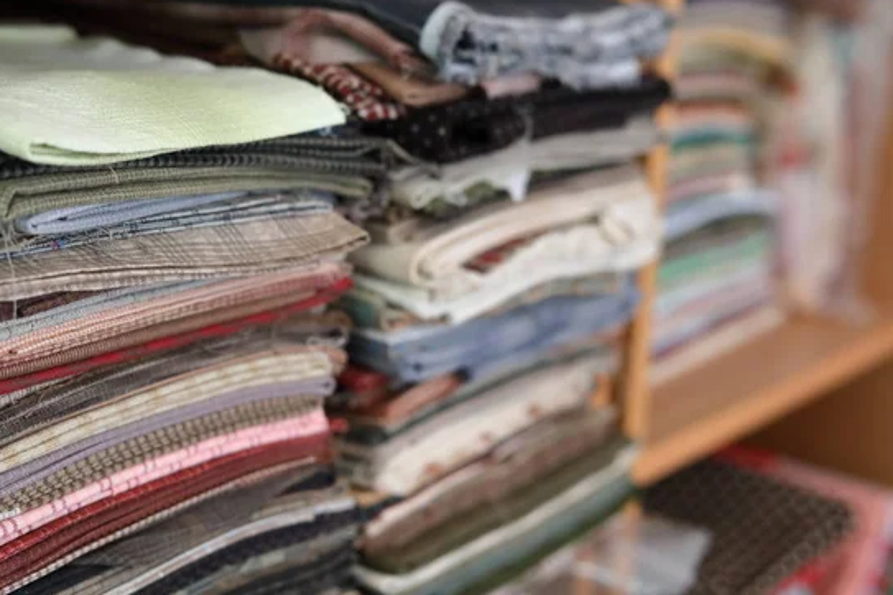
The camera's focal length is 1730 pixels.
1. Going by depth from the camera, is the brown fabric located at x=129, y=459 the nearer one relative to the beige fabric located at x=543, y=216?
yep
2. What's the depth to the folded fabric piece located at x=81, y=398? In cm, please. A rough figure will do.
98 centimetres
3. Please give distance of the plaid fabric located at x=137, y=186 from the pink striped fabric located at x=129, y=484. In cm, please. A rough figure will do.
17 centimetres
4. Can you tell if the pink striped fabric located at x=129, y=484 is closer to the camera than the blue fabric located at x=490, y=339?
yep
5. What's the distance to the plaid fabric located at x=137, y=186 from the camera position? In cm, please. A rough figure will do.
98 centimetres
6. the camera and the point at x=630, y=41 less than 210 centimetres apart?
yep
